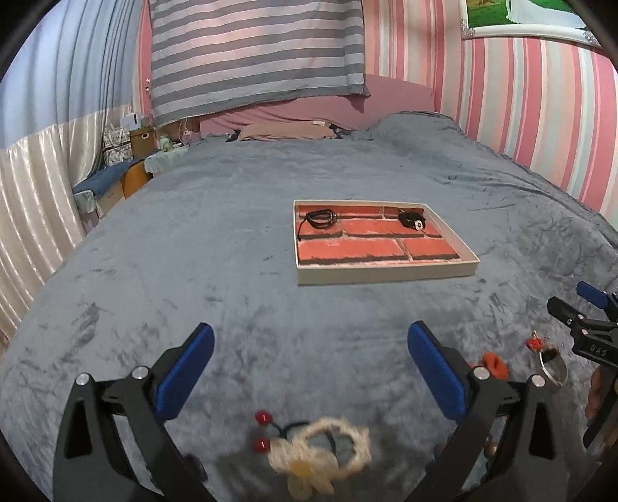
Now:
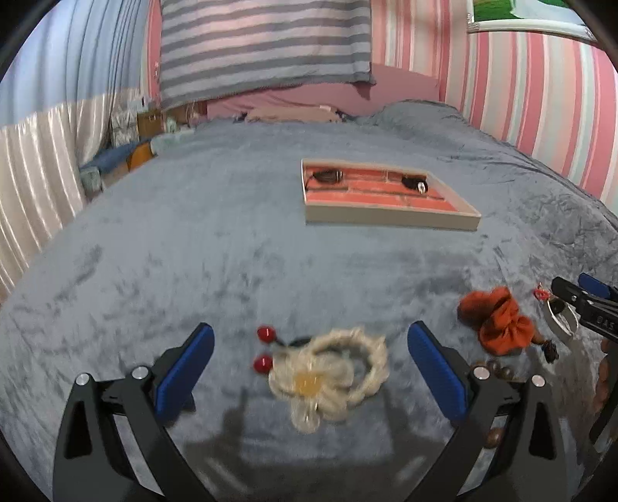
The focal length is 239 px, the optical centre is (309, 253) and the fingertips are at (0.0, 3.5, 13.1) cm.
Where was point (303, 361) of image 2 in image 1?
[296, 448]
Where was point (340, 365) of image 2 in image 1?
[329, 454]
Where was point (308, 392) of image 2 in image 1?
[301, 473]
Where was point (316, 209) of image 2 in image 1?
[308, 272]
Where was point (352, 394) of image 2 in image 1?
[339, 472]
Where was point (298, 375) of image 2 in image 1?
[292, 460]
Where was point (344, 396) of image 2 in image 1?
[332, 475]
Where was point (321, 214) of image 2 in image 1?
[313, 277]
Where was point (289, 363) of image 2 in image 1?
[285, 448]
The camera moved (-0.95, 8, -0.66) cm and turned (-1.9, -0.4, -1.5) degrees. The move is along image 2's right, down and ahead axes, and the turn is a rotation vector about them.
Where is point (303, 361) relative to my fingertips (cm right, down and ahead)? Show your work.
In image 1: (296, 448)
Lens distortion: too large to triangulate
Estimated depth ~ 15.7 cm
Right of the camera ~ -0.4 cm
Down from the camera ~ 7.7 cm
From the fingertips = (right, down, depth) - fingertips = (-0.4, 7.7, 15.7) - (0.0, 3.5, 13.1) = (-0.4, 4.2, 2.6) cm
Between the fingers? no
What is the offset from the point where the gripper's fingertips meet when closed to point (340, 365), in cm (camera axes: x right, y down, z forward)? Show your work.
In image 1: (329, 454)
Lens distortion: too large to triangulate
Estimated depth ~ 15.5 cm
Right of the camera ~ 2.2 cm
Down from the camera ~ 8.0 cm
From the fingertips = (right, down, depth) - fingertips = (2.2, 8.0, 15.5) - (0.0, 3.5, 13.1) = (2.2, 4.5, 2.4) cm
Between the fingers? no
